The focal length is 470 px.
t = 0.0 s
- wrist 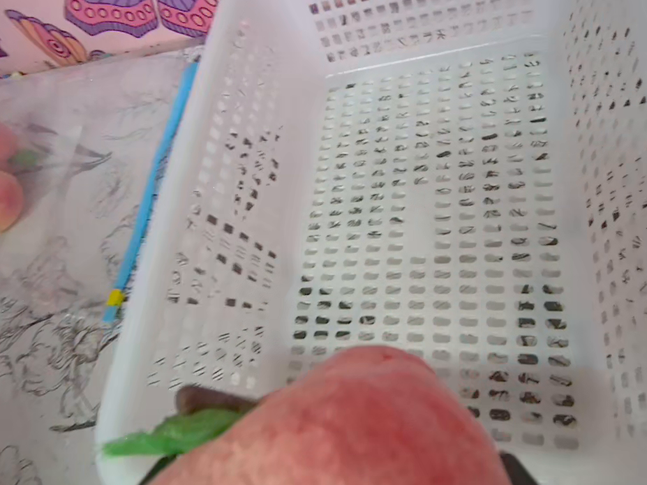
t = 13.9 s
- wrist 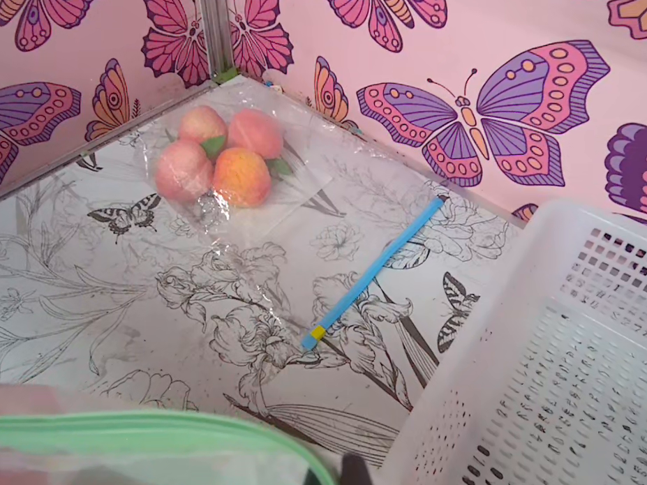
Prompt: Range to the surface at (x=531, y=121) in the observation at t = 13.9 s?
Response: 54.0 cm

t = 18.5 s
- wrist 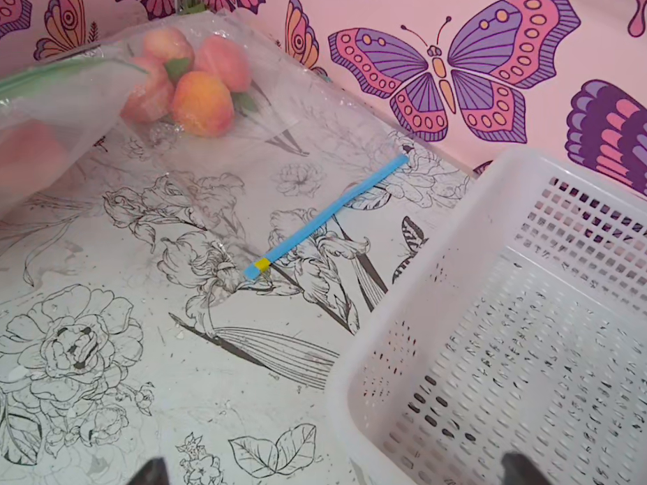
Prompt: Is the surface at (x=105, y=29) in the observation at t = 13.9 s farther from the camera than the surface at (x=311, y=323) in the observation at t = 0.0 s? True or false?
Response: true

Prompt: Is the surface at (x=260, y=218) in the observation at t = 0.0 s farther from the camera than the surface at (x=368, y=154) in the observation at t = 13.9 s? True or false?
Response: false

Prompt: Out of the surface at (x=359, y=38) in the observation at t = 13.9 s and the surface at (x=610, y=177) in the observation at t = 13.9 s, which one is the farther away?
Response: the surface at (x=359, y=38) in the observation at t = 13.9 s

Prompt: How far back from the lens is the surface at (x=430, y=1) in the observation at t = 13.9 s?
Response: 54.3 cm

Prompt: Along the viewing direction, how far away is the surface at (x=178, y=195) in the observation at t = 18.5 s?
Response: 50.8 cm

